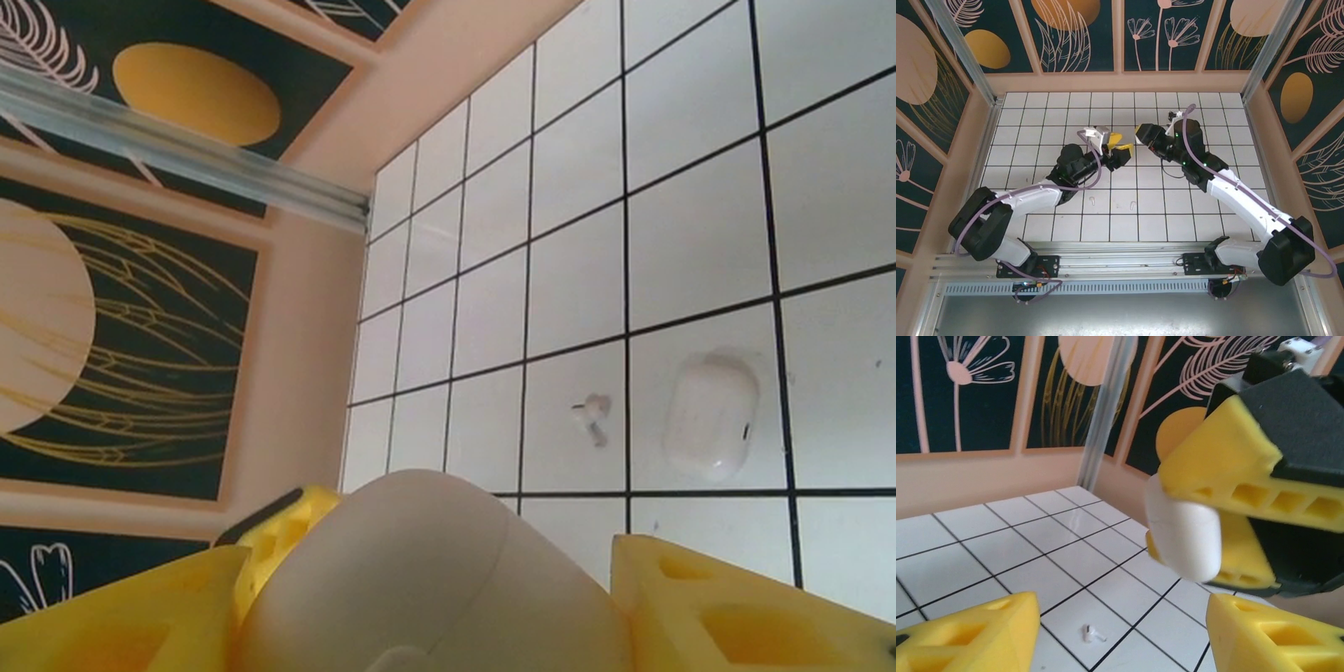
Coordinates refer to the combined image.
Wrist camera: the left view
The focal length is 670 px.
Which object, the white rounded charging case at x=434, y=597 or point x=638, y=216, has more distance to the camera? point x=638, y=216
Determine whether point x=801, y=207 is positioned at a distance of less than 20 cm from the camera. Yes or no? no
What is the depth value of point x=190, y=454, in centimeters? 72.6 cm
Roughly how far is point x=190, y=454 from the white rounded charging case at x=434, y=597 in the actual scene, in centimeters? 72.1 cm
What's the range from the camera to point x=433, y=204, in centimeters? 69.5 cm
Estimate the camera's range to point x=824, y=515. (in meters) 0.309 m
